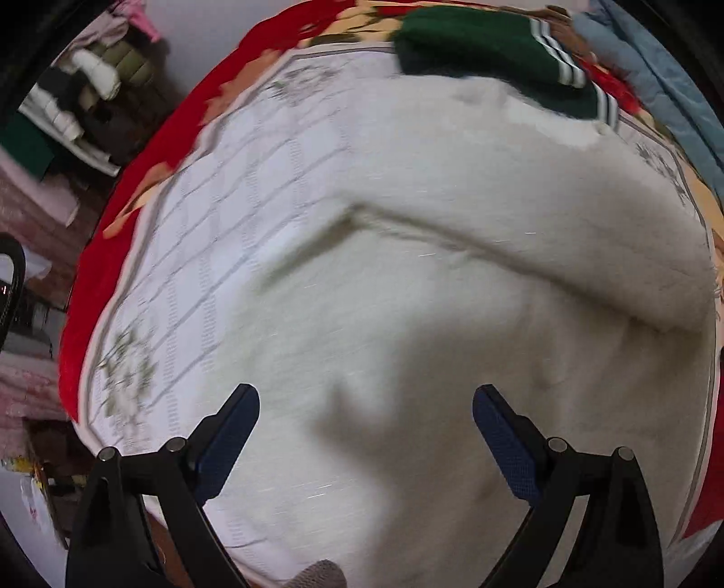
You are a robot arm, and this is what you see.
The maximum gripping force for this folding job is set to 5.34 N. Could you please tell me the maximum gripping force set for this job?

The maximum gripping force is set to 5.34 N.

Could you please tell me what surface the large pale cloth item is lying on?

It is lying on a white quilted cover with a patterned border.

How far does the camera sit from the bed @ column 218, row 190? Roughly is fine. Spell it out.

twenty-eight centimetres

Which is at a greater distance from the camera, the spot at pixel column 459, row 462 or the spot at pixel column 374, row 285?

the spot at pixel column 374, row 285

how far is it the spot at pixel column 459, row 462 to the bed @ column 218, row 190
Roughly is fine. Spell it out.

thirty-seven centimetres

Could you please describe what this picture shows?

A pair of dark gripper jaws with blue pads is held above a large pale cloth item, partly folded over, on a white quilted cover with a red patterned textile around it and other fabrics nearby.

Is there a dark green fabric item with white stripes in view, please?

Yes, there is.

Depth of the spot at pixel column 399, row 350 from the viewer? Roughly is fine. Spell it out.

twenty centimetres

